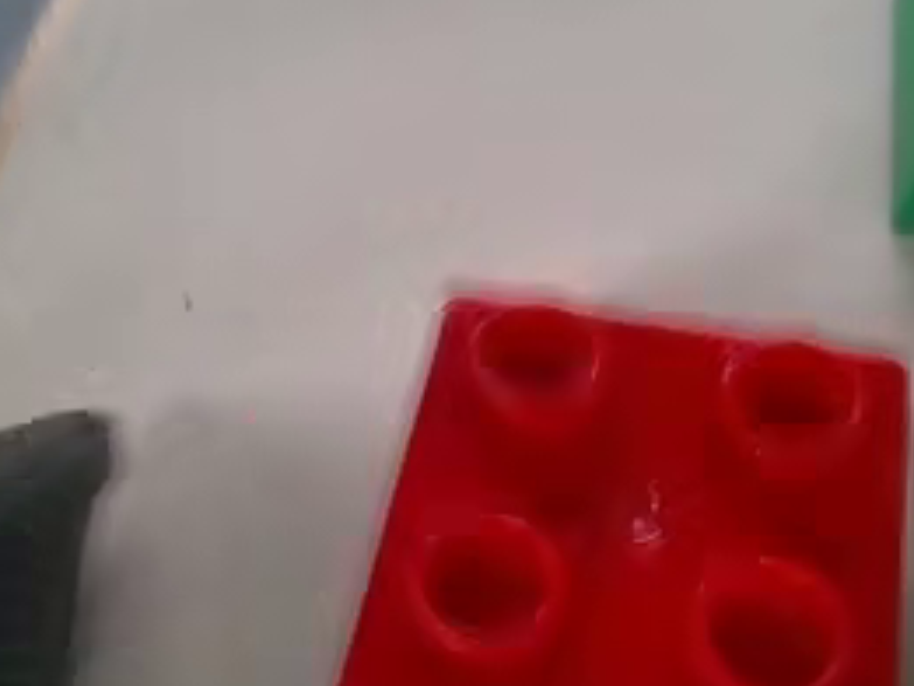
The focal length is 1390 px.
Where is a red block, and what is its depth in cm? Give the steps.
Pixel: (635, 600)
Opposite edges: (382, 534), (896, 640)
Size in the image = √((896 - 382)² + (640 - 534)²) = 525 px
Actual size ≈ 3.0 cm
Depth = focal length · actual size / size in the image = 1390 · 3.0 / 525 = 7.9 cm
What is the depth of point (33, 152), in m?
0.126
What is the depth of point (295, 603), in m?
0.101
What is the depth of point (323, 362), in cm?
11.3
